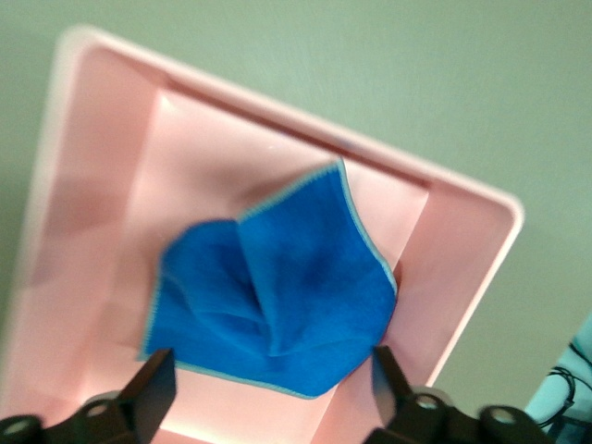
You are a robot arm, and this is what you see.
Lateral offset, tool tip to the pink rectangular plastic bin @ (157, 147)?
1) 3.7 inches to the right
2) 3.7 inches to the left
2

Fingertips to the fleecy blue cloth @ (274, 298): how far?
1) 2.6 inches
2) 4.3 inches
2

fingertips to the pink rectangular plastic bin @ (157, 147), forward component along the gripper's pointing direction only?
1) 4.7 inches
2) 1.9 inches
3) 3.0 inches
4) 7.3 inches
1

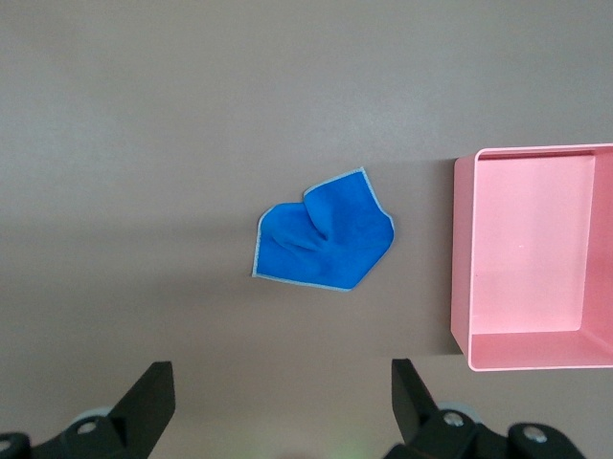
Lateral offset, tool tip to the soft royal-blue cloth @ (322, 241)?
1) 1.4 inches to the left
2) 1.4 inches to the right
2

fingertips to the soft royal-blue cloth @ (322, 241), forward component along the gripper's pointing direction only?
1) 33.7 inches
2) 16.4 inches
3) 7.9 inches
2

